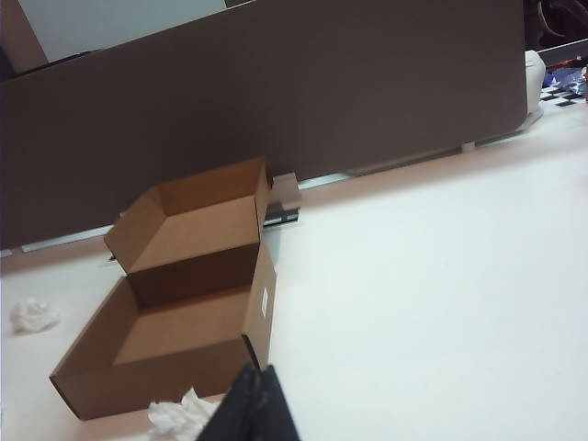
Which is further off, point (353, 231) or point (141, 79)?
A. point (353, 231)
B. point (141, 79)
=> B
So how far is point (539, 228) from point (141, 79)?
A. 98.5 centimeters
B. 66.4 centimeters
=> B
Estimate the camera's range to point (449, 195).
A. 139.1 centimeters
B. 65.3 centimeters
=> B
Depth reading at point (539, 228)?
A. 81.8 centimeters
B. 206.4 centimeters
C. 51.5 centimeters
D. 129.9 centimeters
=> C
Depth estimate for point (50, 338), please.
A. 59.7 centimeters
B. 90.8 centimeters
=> A
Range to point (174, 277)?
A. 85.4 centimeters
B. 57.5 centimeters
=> B
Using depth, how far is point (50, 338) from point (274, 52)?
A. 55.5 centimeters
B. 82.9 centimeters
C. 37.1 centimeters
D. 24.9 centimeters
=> A
